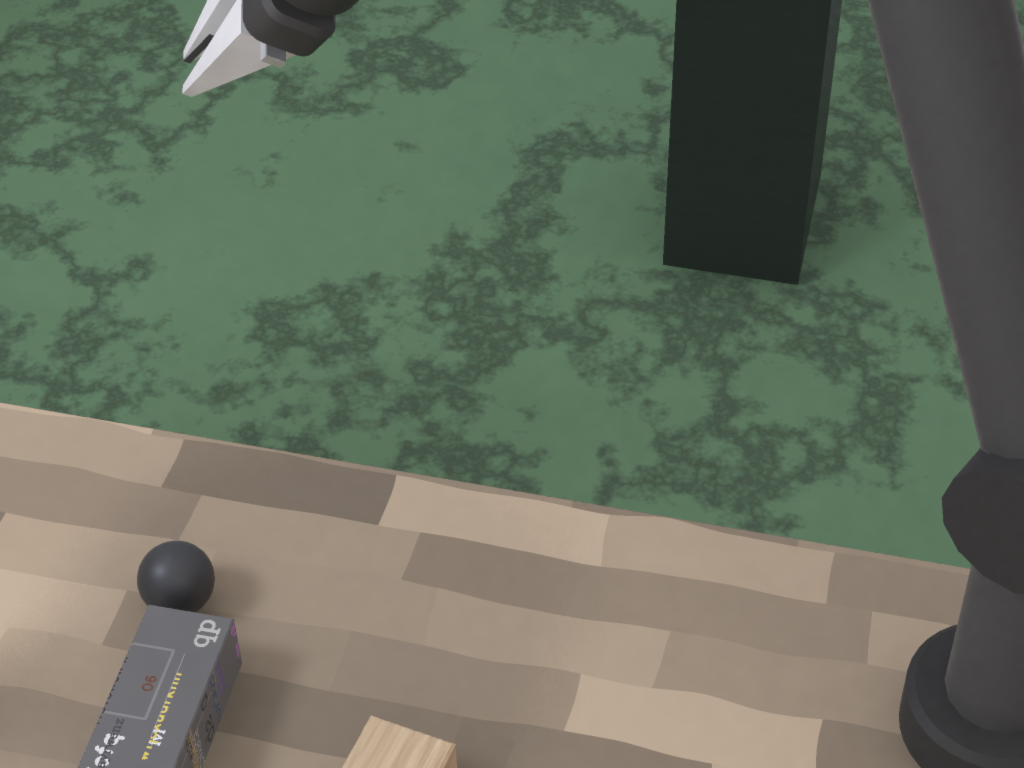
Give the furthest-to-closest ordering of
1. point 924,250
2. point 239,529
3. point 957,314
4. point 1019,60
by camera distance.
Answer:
point 924,250 → point 239,529 → point 957,314 → point 1019,60

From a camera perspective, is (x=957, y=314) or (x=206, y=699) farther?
(x=206, y=699)

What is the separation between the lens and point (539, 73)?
8.505 feet

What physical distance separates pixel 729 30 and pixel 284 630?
1.20 meters

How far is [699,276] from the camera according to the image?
7.601 ft

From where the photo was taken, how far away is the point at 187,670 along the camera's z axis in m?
0.97

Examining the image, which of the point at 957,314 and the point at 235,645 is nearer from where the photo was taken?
the point at 957,314

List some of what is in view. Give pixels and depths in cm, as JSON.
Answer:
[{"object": "ball", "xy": [176, 576], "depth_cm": 101.6}]

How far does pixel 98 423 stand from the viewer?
44.95 inches

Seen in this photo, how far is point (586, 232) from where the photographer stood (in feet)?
7.79

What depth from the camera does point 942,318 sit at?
2262 millimetres

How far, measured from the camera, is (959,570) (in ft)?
3.47

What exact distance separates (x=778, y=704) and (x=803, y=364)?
1.24 m

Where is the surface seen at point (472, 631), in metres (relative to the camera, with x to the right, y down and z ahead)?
(-0.020, 0.128, 1.034)

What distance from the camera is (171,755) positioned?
3.078 feet

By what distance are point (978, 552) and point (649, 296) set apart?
57.02 inches

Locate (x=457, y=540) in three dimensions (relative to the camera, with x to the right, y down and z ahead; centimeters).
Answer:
(-2.9, 8.4, 107.7)

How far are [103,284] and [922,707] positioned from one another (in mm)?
1547
